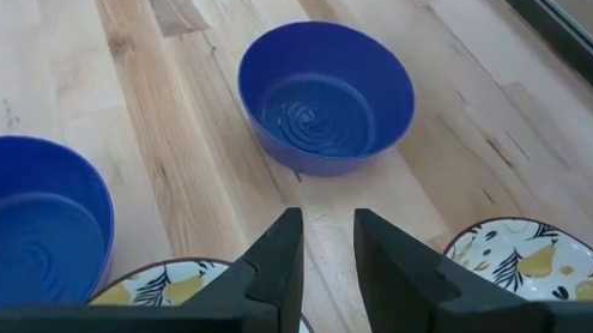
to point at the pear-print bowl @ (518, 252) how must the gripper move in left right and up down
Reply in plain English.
Adjust 118 mm to the right and 74 mm down.

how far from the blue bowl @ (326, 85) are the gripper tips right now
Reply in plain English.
Around 211 mm to the blue bowl @ (326, 85).

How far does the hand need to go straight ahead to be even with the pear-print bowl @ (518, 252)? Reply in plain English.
The pear-print bowl @ (518, 252): 91 mm.

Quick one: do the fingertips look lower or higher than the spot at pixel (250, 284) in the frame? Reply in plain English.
The fingertips are higher in the frame.

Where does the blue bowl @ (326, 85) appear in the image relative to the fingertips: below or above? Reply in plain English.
In the image, the blue bowl @ (326, 85) is above the fingertips.

